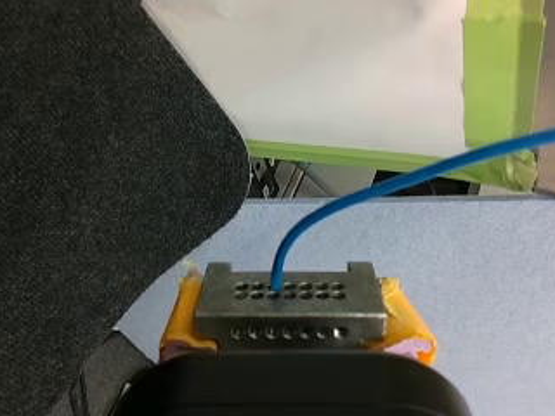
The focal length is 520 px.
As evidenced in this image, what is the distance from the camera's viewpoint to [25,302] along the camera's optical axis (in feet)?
1.340

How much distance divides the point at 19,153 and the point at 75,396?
465 mm

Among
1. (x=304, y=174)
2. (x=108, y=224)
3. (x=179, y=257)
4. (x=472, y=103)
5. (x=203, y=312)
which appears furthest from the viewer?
(x=304, y=174)

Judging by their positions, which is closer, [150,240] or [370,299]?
[370,299]

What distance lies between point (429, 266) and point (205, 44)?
272 mm

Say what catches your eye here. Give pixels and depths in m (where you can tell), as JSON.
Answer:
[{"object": "green tape", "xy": [505, 78], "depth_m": 0.324}, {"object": "blue cable", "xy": [430, 169]}, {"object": "blue-grey sheet", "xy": [517, 286], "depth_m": 0.463}]

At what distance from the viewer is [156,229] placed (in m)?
0.475

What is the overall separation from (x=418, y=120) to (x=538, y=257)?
0.162 metres

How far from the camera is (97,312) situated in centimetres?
46.3

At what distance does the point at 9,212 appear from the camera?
0.387 m

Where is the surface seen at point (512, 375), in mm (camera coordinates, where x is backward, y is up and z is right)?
(-574, -185, 260)

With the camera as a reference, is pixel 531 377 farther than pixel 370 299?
Yes

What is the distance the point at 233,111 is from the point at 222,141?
0.030 meters

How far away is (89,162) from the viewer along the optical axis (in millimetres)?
431

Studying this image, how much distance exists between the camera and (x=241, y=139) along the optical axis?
17.94 inches

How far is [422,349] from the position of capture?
11.5 cm

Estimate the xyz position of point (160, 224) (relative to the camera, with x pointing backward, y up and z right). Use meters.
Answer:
(-0.474, -0.015, -0.106)

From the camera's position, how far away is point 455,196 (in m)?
0.414
